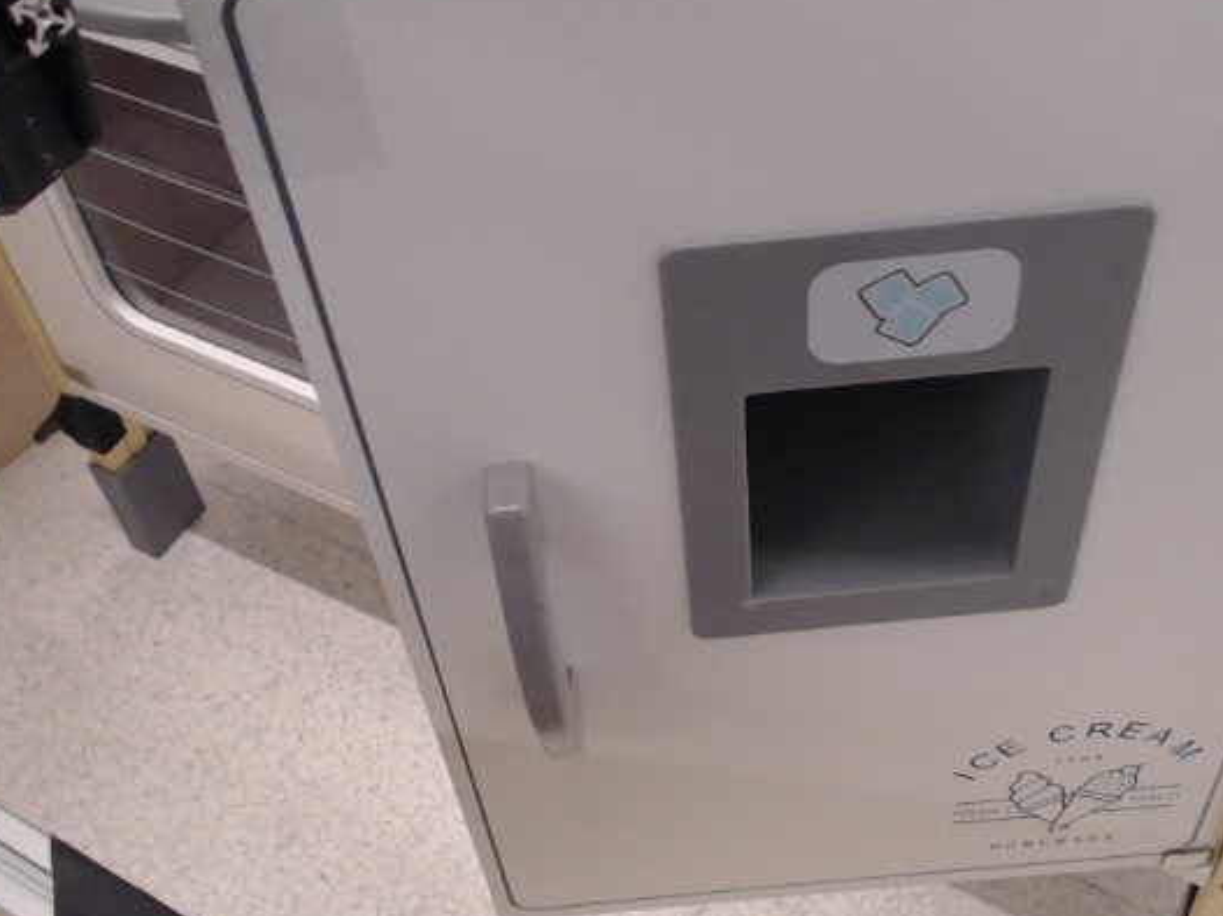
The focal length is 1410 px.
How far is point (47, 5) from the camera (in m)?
0.236
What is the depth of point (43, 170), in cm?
27.0
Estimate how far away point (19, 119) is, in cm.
26.1
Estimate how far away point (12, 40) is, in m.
0.236
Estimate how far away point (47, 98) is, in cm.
26.6
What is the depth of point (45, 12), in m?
0.236
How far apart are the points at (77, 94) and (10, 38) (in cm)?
3.2
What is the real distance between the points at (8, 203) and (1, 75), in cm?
2.9
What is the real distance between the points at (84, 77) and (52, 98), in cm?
0.9
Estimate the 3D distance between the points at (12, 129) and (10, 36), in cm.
3.0
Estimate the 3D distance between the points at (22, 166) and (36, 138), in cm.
1.0
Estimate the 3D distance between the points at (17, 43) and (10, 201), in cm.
3.8
